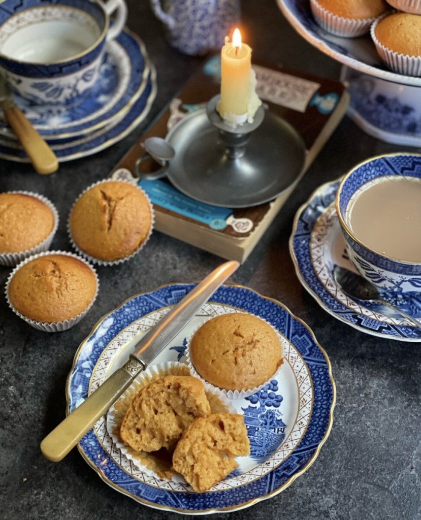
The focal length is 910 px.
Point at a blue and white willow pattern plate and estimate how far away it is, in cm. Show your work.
Location: (265, 411)
Opposite edges: (70, 377), (332, 421)
Size in the image = √((332 - 70)² + (421 - 377)²) = 266 px
Physical size ≈ 19.1 cm
Distance from the camera = focal length × physical size / size in the image = 910 × 19.1 / 266 = 65.3 cm
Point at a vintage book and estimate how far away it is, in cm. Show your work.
Location: (253, 220)
Opposite edges: (160, 231), (318, 77)
Size in the image = √((318 - 160)² + (231 - 77)²) = 221 px
Physical size ≈ 19.8 cm
Distance from the camera = focal length × physical size / size in the image = 910 × 19.8 / 221 = 81.5 cm
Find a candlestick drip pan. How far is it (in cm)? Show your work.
Location: (234, 159)
Opposite edges: (142, 175), (304, 161)
Size in the image = √((304 - 142)² + (175 - 161)²) = 163 px
Physical size ≈ 14.1 cm
Distance from the camera = focal length × physical size / size in the image = 910 × 14.1 / 163 = 78.7 cm
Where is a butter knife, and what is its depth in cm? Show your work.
Location: (132, 366)
Opposite edges: (46, 457), (231, 262)
Size in the image = √((231 - 46)² + (457 - 262)²) = 269 px
Physical size ≈ 19.1 cm
Distance from the camera = focal length × physical size / size in the image = 910 × 19.1 / 269 = 64.6 cm
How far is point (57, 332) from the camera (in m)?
0.719
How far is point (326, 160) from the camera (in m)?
0.825
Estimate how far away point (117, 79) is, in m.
0.868
